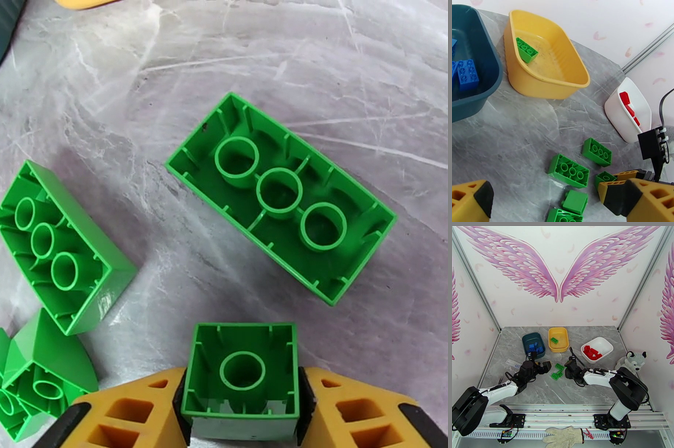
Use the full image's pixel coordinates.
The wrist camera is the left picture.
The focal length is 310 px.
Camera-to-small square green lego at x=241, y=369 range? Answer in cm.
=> Roughly 8.8 cm from the viewpoint.
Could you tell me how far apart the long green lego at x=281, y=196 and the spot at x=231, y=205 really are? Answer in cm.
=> About 1.6 cm, straight-line.
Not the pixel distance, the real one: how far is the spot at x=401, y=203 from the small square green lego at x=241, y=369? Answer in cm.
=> I'd say 7.9 cm.
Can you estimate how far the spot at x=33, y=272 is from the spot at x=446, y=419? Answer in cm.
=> Straight line: 17.5 cm.
